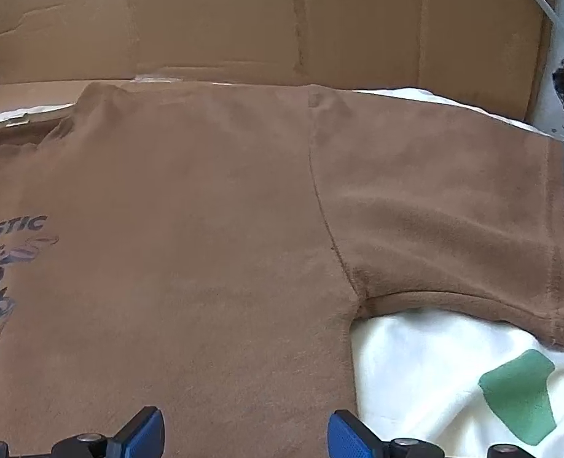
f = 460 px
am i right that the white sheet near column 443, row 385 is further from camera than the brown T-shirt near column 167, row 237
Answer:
no
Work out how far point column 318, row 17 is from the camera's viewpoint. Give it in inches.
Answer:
16.1 inches
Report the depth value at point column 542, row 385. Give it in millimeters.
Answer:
177 millimeters
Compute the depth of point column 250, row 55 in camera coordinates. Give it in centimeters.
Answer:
46.4 centimeters
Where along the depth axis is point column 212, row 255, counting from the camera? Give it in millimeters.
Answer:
244 millimeters
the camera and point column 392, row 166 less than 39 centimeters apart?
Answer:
yes
